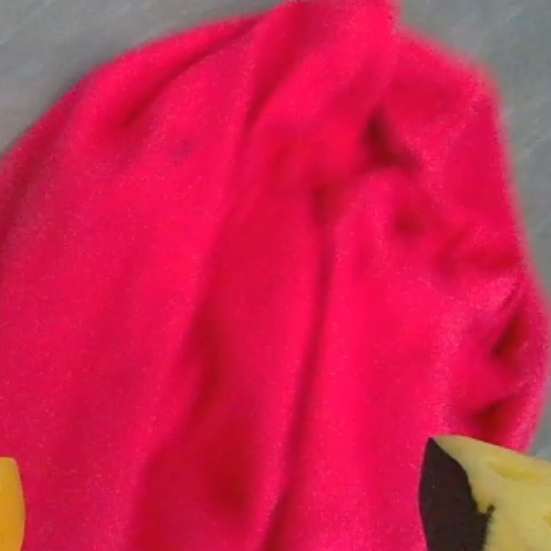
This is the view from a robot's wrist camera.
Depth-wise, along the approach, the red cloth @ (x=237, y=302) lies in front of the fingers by 5.5 in.
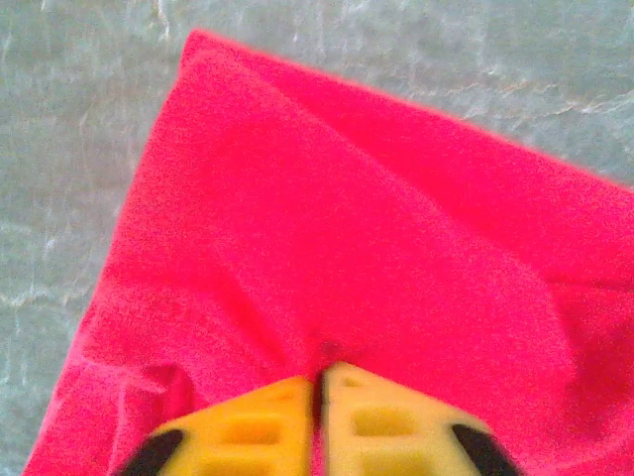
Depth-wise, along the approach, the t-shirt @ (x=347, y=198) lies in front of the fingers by 2.5 in.
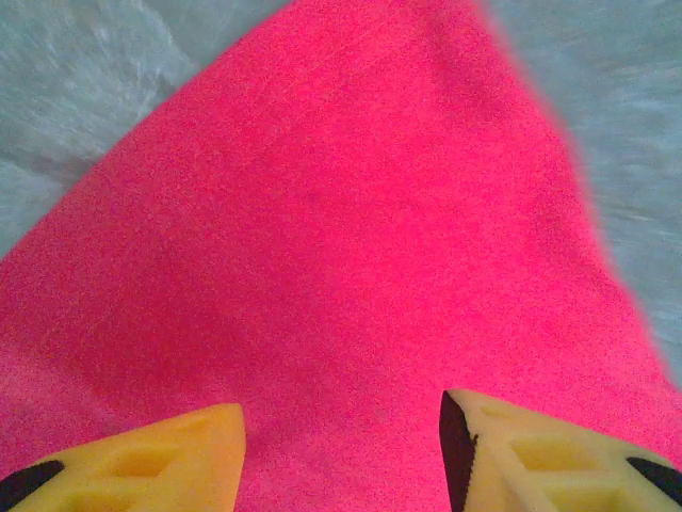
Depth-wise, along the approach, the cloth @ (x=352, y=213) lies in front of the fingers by 1.7 in.
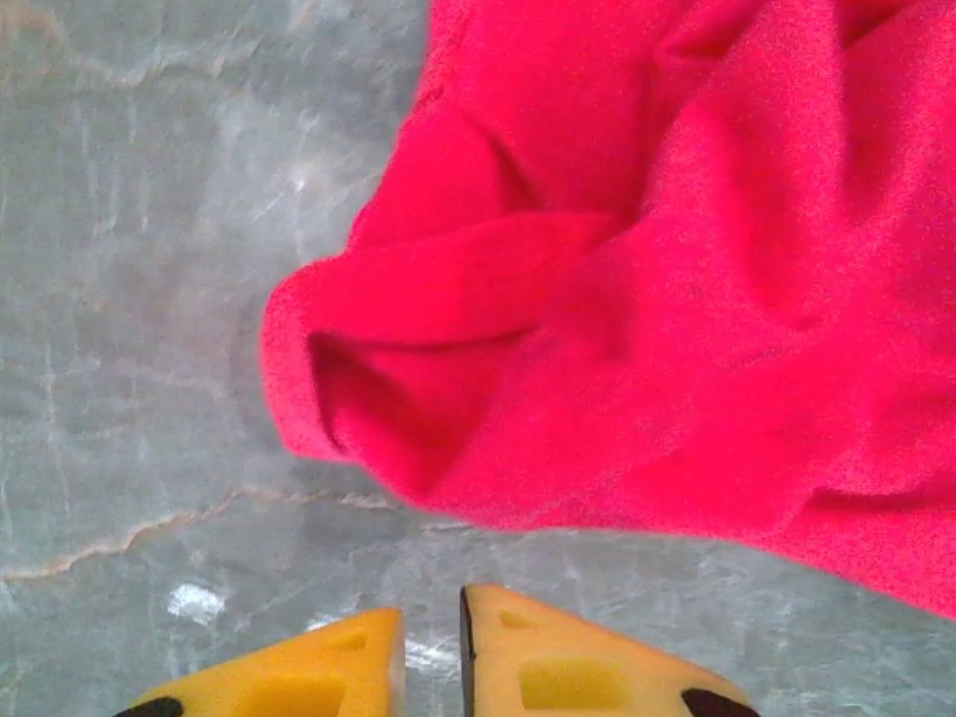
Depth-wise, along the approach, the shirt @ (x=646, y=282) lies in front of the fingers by 1.3 in.
